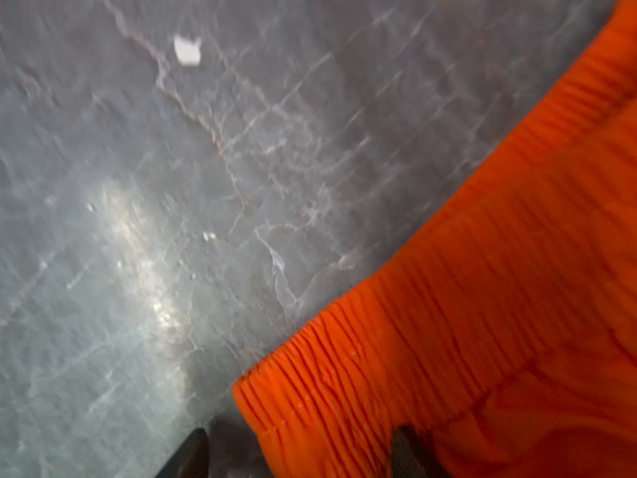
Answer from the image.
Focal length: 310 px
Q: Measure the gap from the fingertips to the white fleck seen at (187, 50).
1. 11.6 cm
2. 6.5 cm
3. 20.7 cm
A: 1. 11.6 cm
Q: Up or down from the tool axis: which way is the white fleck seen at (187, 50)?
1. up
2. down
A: 1. up
